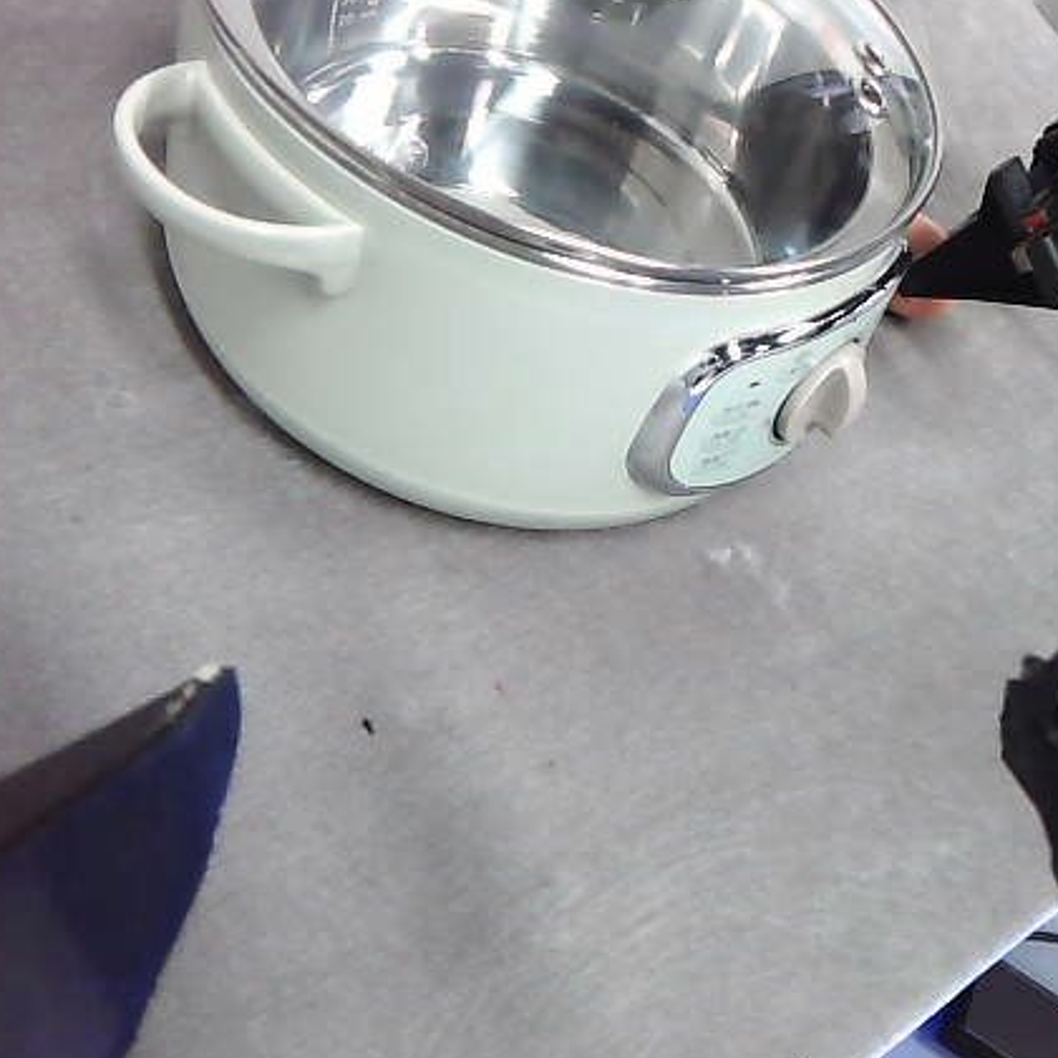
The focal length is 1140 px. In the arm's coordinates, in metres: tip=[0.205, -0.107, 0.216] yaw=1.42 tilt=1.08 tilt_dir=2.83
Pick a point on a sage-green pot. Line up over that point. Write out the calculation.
Sage-green pot: at (437, 369)
Going straight down, the gripper lands: below the picture
Offset right in the picture ≈ -0.020 m
Offset up in the picture ≈ 0.160 m
Picture right, in the arm's axes = (cos(yaw), sin(yaw)) = (cos(1.42), sin(1.42)) = (0.150, 0.989)
Picture up, in the arm's axes = (-sin(yaw), cos(yaw)) = (-0.989, 0.150)
Move = offset right × picture right + offset up × picture up = -0.020 × (0.150, 0.989) + 0.160 × (-0.989, 0.150) = (-0.161, 0.004) m
Target = tip + move = (0.205, -0.107) + (-0.161, 0.004) = (0.044, -0.103) m
Length of the move = √((-0.161)² + 0.004²) = 0.161 m
Lined up to begin with (within 0.02 m)? 0.161 ≥ 0.02, so no
